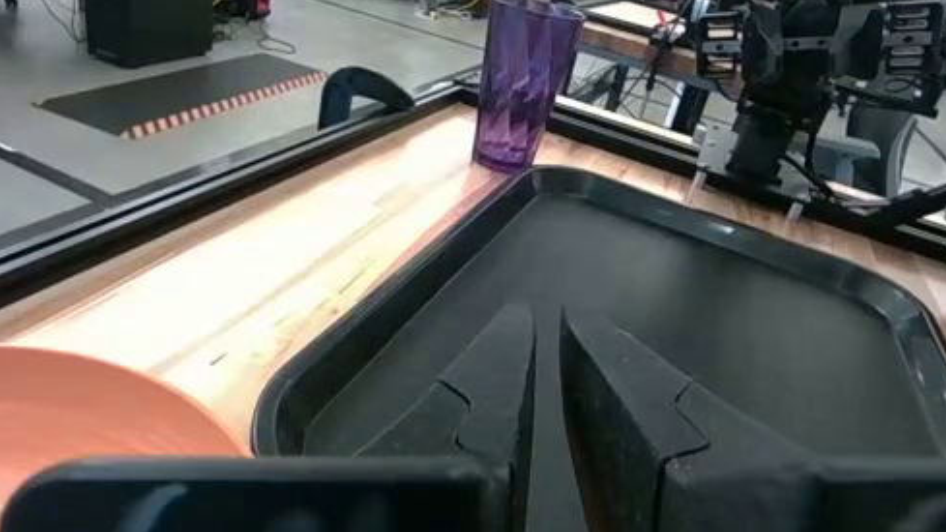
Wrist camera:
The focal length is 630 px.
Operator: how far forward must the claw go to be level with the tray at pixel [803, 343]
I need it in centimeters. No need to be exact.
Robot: 30
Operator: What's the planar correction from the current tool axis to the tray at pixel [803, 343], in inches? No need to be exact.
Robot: right 8; down 7
